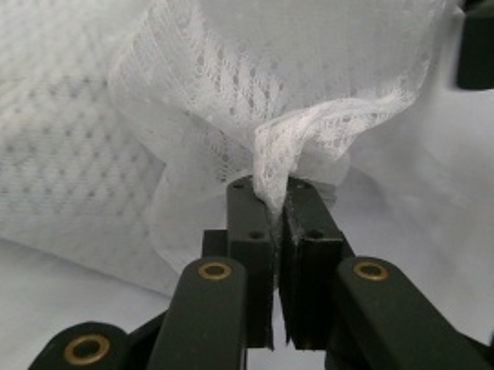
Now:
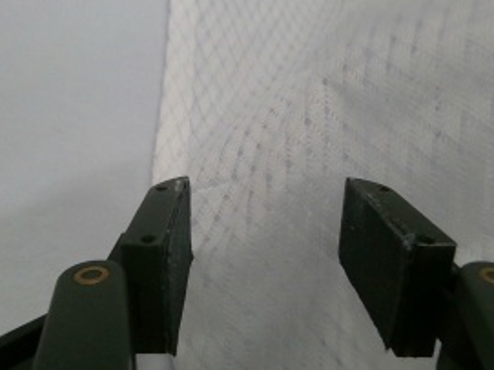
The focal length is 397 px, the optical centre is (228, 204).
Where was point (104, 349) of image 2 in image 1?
on the gripper
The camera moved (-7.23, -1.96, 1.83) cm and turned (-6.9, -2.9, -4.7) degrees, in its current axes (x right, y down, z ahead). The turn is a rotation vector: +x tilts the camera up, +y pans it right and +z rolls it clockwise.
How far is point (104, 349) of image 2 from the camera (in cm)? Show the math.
In image 1: it moves with the camera, so can't triangulate
Estimated depth ~ 5.5 cm
